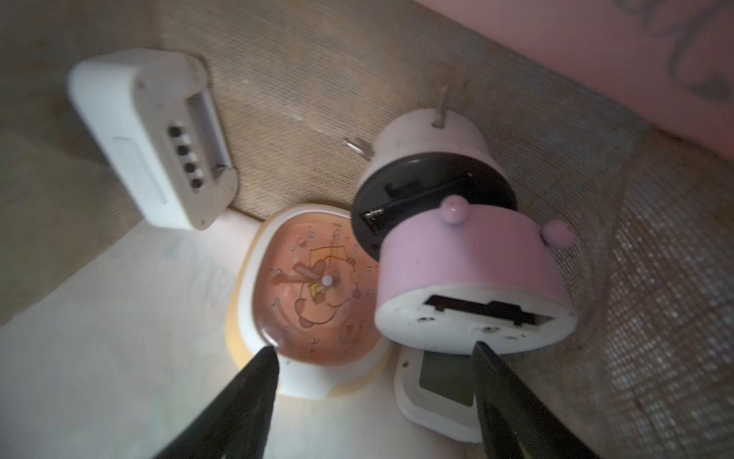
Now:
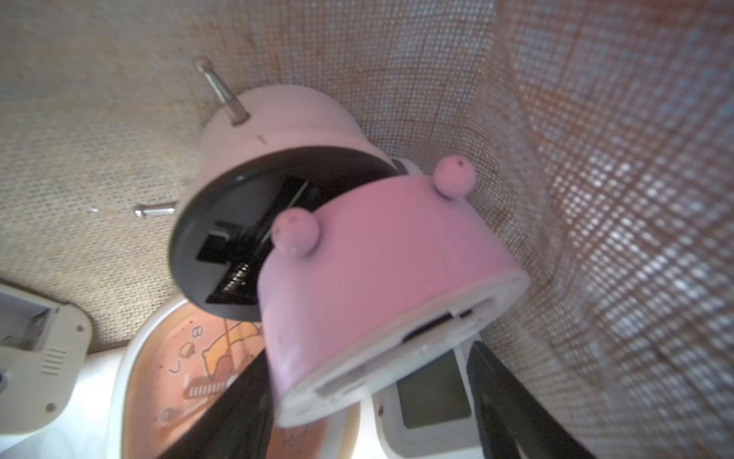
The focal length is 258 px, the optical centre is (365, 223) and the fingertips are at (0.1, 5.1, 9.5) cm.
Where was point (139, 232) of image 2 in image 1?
[308, 149]
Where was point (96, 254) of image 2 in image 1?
[275, 147]
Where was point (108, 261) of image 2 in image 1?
[277, 156]
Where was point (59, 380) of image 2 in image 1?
[215, 208]
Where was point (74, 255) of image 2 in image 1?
[266, 140]
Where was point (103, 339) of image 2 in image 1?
[236, 202]
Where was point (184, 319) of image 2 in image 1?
[307, 222]
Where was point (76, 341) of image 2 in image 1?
[227, 194]
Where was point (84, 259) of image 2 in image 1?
[267, 146]
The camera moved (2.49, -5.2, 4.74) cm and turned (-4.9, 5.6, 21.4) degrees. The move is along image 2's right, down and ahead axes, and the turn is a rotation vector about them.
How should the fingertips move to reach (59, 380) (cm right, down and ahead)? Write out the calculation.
Same point in image 1: (215, 208)
Lens distortion: small, but non-square pixels can throw off triangulation
Depth ≈ 12.2 cm
Right of the camera ≈ -14.5 cm
Down from the camera ≈ 6.9 cm
From the fingertips = (right, down, depth) - fingertips = (-14.5, 6.9, 12.2) - (0.1, 5.1, 9.5) = (-14.6, 1.8, 2.7) cm
Between the fingers? no
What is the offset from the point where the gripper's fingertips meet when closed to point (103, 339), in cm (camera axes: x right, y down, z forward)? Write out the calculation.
Same point in image 1: (236, 202)
Lens distortion: small, but non-square pixels can throw off triangulation
Depth ≈ 15.1 cm
Right of the camera ≈ -15.4 cm
Down from the camera ≈ 6.3 cm
From the fingertips = (right, down, depth) - fingertips = (-15.4, 6.3, 15.1) - (0.1, 5.1, 9.5) = (-15.5, 1.2, 5.6) cm
Between the fingers? no
